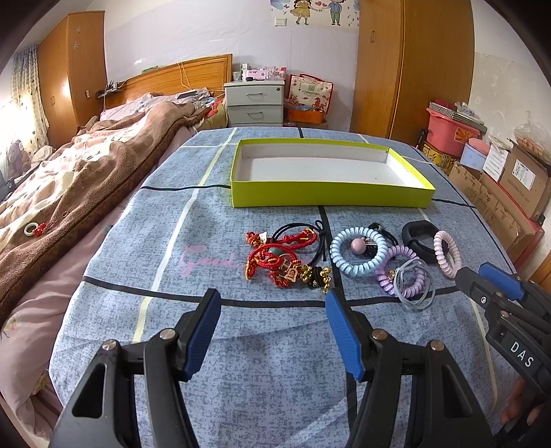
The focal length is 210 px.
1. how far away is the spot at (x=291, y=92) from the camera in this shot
About 137.3 cm
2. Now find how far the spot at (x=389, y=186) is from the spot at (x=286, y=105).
About 155.4 cm
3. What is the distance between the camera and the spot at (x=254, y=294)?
About 16.0 cm
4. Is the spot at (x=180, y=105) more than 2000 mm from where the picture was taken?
No
